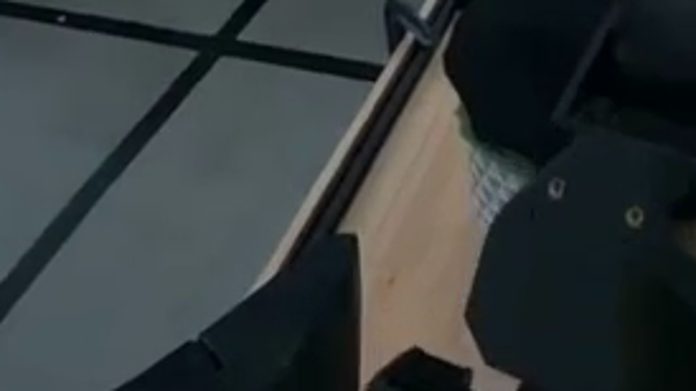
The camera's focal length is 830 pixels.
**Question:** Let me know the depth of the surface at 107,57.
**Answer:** 2.452 m

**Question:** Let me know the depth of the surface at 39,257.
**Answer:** 1.936 m

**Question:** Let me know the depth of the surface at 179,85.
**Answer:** 2.305 m

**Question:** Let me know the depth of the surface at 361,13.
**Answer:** 2.406 m

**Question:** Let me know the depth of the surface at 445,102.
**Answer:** 0.806 m

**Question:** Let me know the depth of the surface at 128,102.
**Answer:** 2.284 m

